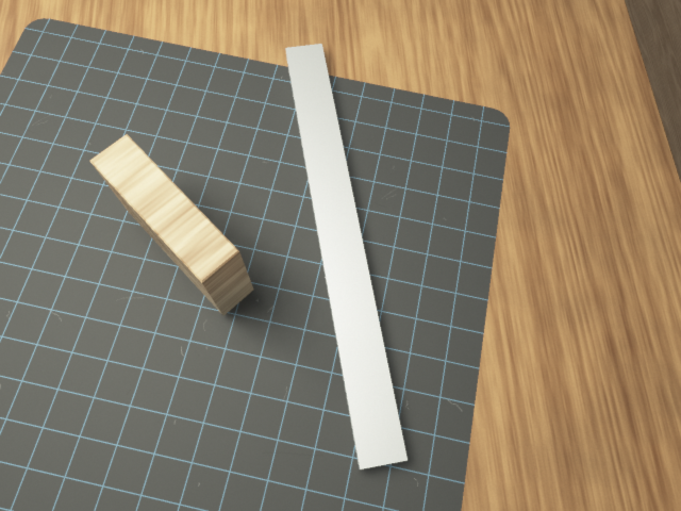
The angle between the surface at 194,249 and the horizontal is 0°.
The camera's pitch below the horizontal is 69°.
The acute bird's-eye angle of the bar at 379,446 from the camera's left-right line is 80°.
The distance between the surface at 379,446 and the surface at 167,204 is 16.9 cm.
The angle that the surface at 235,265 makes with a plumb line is 0°.
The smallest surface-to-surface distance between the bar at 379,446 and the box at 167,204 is 4.4 cm.
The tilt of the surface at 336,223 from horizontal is 0°.
